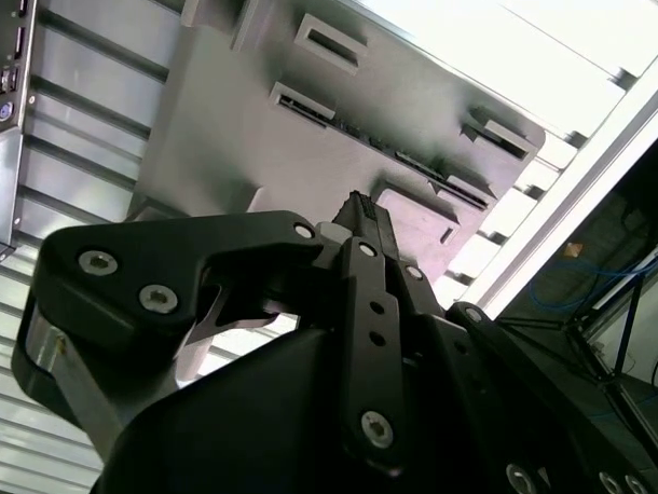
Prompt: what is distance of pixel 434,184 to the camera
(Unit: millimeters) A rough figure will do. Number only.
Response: 260

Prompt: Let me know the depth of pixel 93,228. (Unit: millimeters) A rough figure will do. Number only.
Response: 81

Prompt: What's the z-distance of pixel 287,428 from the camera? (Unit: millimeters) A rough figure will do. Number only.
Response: 67

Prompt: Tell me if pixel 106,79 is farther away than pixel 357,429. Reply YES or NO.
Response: YES

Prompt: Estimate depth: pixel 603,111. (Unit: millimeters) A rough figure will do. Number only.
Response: 252

